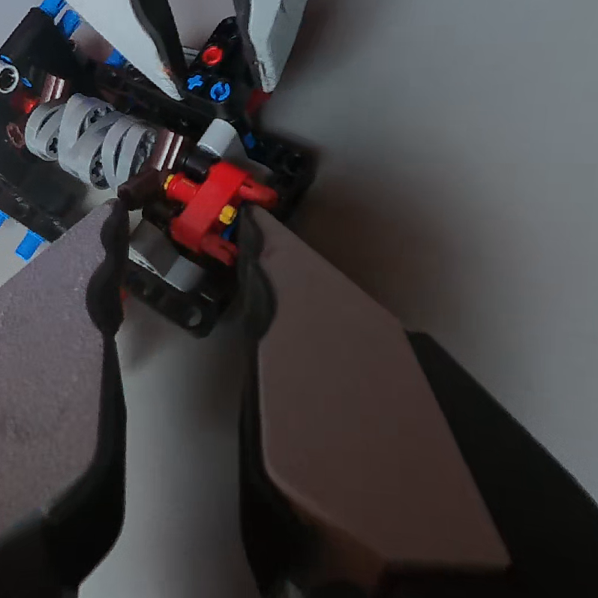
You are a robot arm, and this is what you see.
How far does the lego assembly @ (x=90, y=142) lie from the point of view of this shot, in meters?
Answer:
0.142 meters
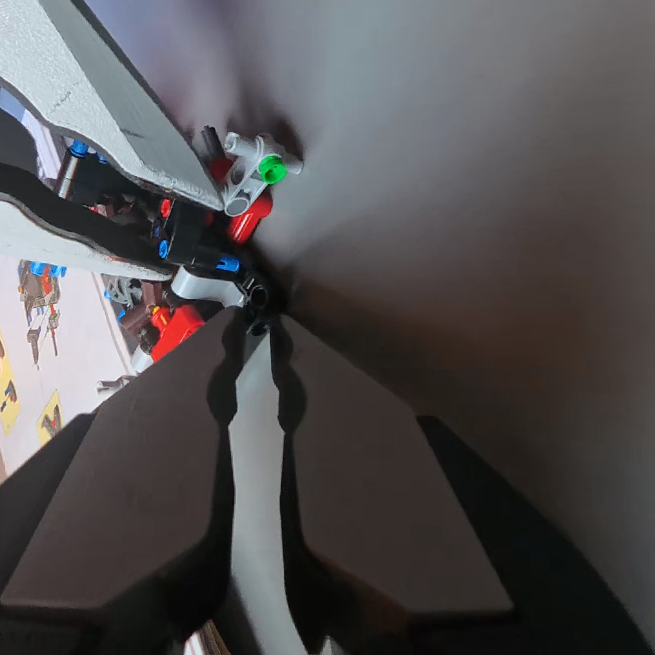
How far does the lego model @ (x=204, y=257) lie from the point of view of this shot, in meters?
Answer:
0.144 meters
